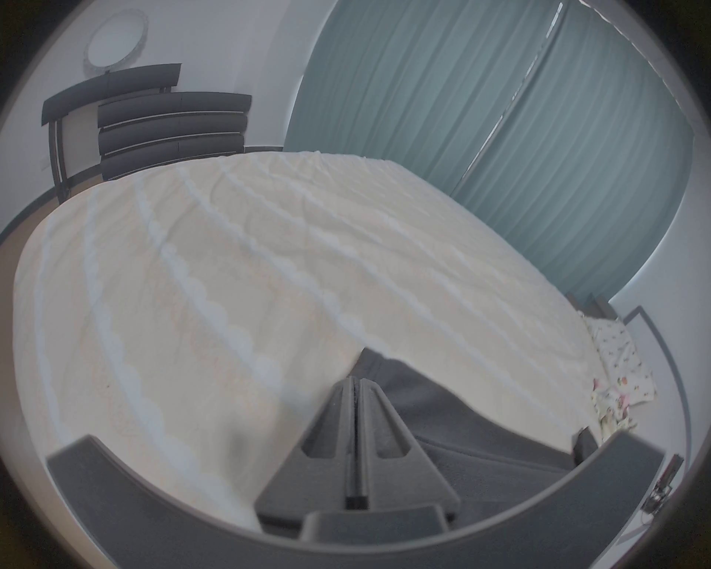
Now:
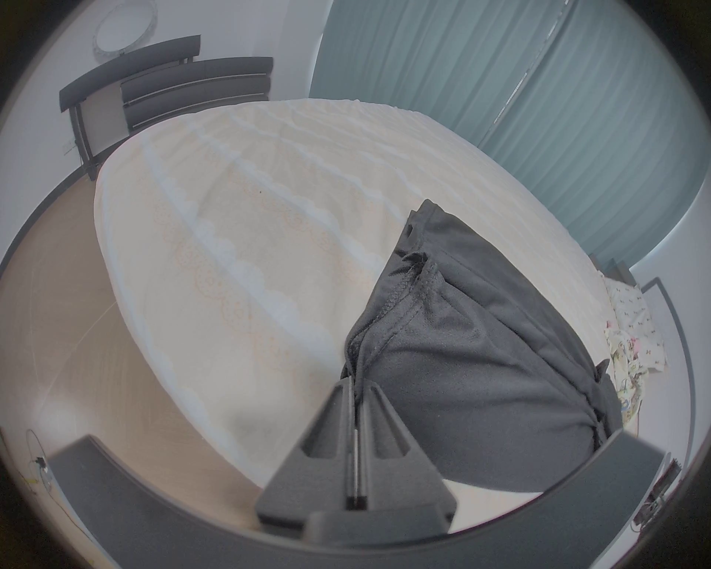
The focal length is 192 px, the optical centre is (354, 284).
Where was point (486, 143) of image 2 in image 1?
[460, 191]
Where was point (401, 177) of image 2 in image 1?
[334, 307]
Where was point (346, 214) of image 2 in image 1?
[211, 440]
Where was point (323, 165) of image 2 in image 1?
[201, 310]
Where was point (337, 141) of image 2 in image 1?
[253, 235]
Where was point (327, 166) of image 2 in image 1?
[207, 312]
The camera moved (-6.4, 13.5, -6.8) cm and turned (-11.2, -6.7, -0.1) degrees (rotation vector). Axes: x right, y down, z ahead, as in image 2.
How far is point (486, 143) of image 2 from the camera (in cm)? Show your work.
Match in image 1: (460, 191)
Lens distortion: too large to triangulate
Estimated depth ~ 100.4 cm
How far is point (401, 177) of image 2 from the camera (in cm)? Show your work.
Match in image 1: (334, 307)
Lens distortion: too large to triangulate
Estimated depth ~ 24.3 cm
